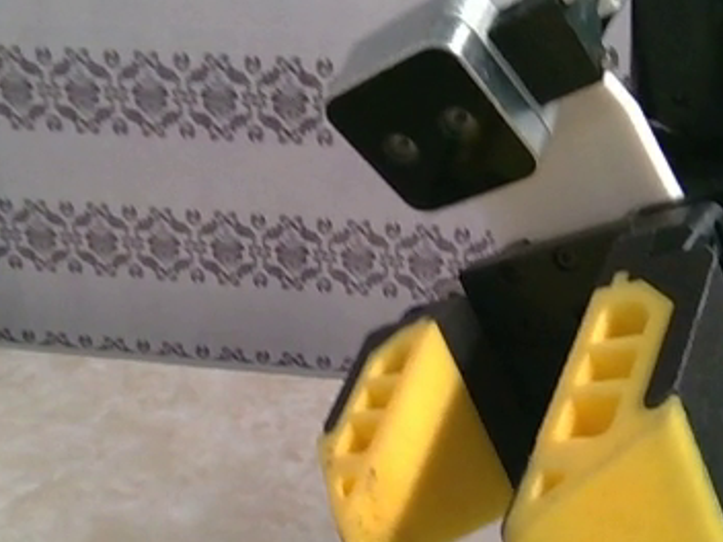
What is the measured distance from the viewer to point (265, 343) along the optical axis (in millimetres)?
768

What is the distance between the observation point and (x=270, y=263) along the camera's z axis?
738 mm

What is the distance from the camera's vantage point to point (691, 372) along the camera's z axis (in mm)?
139

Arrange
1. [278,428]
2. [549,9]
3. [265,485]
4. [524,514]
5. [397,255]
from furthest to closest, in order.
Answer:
[397,255], [278,428], [265,485], [549,9], [524,514]

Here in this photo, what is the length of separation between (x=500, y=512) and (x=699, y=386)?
81 millimetres

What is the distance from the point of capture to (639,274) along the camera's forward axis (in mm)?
167

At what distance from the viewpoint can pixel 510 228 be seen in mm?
220

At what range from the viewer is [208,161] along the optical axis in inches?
28.02

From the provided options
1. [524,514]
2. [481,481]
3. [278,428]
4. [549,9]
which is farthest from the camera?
[278,428]

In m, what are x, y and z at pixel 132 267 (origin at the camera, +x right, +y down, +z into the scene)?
(-0.214, -0.002, 0.761)

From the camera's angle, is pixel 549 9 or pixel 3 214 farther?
pixel 3 214

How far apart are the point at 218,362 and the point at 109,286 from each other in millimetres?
125

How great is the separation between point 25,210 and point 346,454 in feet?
2.148

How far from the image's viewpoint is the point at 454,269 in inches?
28.08

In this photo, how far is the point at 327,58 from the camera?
2.181ft

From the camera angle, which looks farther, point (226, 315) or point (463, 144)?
point (226, 315)

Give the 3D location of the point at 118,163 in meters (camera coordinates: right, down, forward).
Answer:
(-0.213, -0.093, 0.724)

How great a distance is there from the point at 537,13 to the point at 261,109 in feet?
1.747

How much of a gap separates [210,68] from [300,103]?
0.259 feet

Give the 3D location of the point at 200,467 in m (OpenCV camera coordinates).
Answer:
(-0.111, 0.135, 0.547)

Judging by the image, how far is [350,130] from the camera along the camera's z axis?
20.0 cm

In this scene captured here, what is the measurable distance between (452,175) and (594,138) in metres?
0.035

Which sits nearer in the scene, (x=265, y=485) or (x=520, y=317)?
(x=520, y=317)
